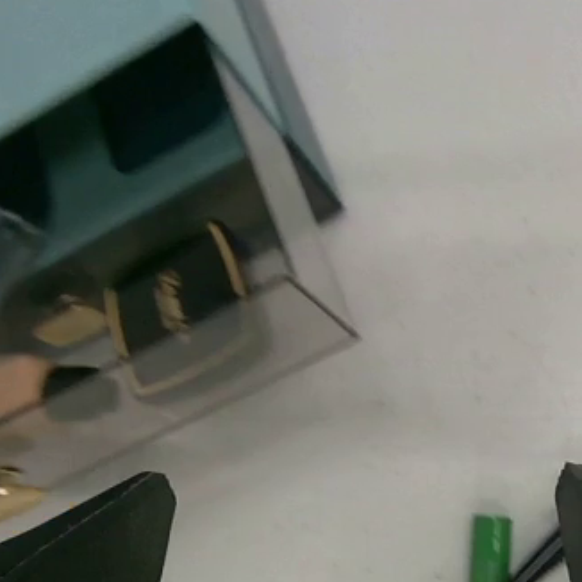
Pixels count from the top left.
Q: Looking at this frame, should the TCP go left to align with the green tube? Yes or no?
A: no
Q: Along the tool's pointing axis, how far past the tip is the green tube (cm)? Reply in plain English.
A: About 8.1 centimetres along the axis.
